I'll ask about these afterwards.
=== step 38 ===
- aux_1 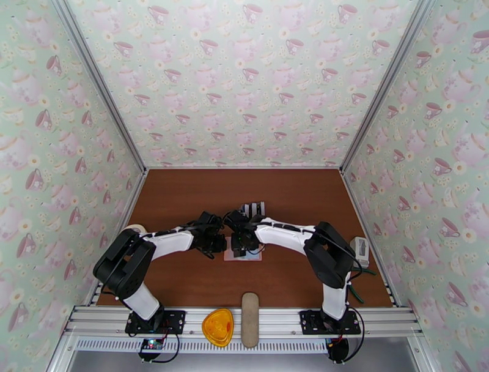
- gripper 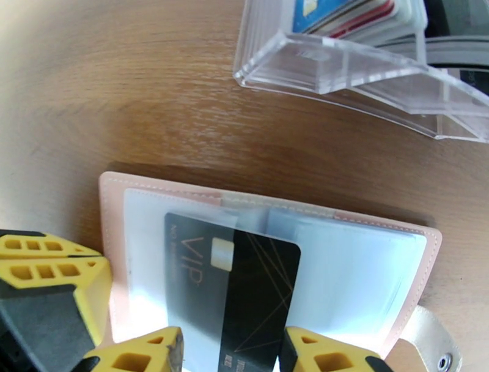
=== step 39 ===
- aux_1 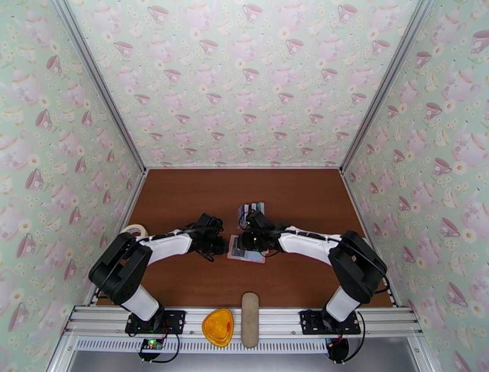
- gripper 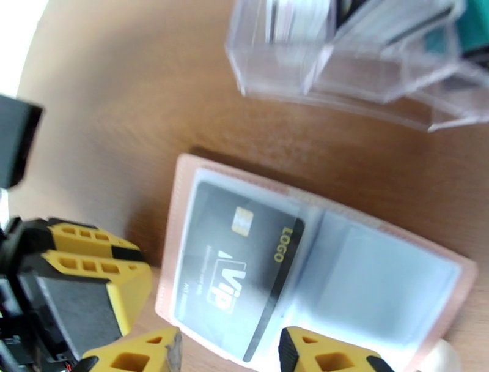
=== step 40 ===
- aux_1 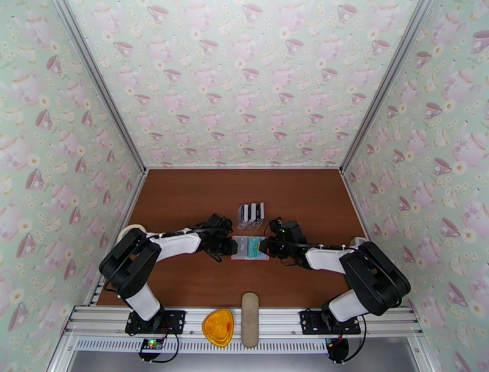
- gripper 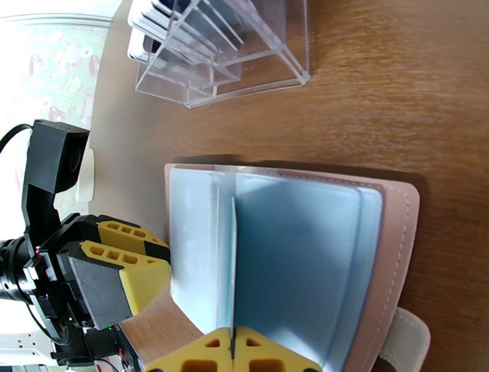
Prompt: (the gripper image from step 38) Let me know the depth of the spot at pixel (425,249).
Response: 9.9 centimetres

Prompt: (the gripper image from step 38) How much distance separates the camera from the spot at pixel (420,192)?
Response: 9.5 centimetres

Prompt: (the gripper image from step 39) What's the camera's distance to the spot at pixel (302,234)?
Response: 11.0 centimetres

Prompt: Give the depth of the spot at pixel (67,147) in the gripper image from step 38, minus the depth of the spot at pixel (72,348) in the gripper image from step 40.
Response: -19.3 centimetres

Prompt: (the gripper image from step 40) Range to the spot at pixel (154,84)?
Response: 11.9 centimetres

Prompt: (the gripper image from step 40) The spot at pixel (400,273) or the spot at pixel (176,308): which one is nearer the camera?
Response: the spot at pixel (400,273)

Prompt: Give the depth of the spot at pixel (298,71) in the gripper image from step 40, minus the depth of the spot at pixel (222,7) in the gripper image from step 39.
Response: -2.5 centimetres

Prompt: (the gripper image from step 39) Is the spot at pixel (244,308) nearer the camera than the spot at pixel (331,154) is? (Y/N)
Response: N

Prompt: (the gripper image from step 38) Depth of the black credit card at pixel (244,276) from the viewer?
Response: 9.6 centimetres

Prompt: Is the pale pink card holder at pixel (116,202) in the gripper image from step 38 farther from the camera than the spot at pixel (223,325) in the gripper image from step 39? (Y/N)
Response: N

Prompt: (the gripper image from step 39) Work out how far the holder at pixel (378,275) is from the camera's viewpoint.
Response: 9.8 centimetres

